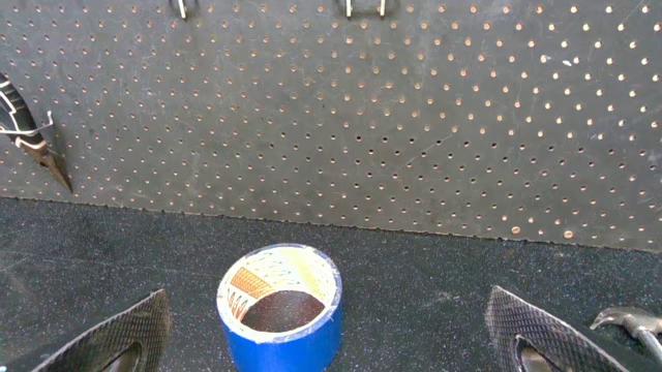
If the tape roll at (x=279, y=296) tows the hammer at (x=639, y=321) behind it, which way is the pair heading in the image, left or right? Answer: left
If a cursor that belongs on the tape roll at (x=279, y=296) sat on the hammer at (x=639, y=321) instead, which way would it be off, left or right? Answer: right
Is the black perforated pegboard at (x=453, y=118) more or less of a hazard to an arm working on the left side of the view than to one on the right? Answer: less
